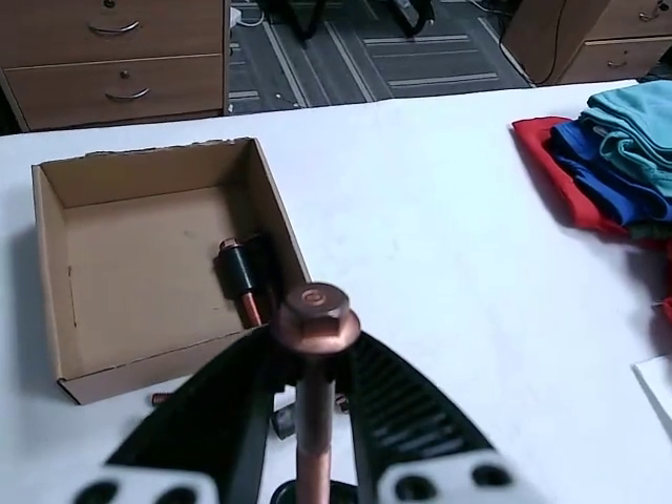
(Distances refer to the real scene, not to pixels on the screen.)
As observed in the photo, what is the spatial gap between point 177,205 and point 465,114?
1.043ft

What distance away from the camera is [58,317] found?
27.5cm

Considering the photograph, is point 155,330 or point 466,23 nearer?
point 155,330

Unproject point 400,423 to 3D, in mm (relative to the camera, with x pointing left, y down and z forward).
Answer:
(-12, 31, 87)

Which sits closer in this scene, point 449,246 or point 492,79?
point 449,246

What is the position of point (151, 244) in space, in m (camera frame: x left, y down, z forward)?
(0.138, -0.006, 0.357)

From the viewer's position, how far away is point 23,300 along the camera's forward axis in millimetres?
318

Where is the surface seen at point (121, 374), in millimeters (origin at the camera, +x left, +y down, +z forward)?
(122, 69, 271)

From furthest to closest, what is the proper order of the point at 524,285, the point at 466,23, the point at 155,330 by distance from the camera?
the point at 466,23
the point at 524,285
the point at 155,330

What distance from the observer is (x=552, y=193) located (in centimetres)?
47.2

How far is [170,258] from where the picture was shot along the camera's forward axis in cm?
35.3

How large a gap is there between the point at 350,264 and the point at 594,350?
209 millimetres

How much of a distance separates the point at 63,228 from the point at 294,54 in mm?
1603

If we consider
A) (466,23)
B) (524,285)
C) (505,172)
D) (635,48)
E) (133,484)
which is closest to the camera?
(133,484)

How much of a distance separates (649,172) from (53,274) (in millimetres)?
475

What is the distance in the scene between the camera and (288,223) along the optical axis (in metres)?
0.331

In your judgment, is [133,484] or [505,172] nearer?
[133,484]

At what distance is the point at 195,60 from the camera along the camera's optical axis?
1.185 m

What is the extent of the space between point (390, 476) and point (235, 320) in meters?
0.275

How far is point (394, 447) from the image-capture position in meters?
0.082

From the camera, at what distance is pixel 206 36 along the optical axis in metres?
1.140

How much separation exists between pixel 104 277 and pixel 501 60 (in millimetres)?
2117

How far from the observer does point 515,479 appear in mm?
71
